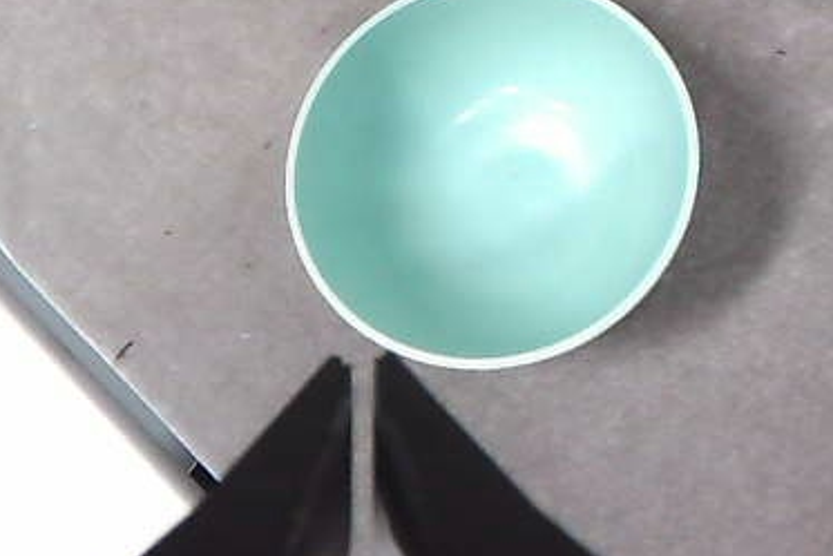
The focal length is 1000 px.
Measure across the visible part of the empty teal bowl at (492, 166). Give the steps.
True size ≈ 11.7 cm
Opposite edges: (286, 171), (697, 171)
Size in pixels = 697 − 286 = 411 px
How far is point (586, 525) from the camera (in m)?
0.301
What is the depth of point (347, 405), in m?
0.110
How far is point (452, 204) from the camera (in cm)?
34.1
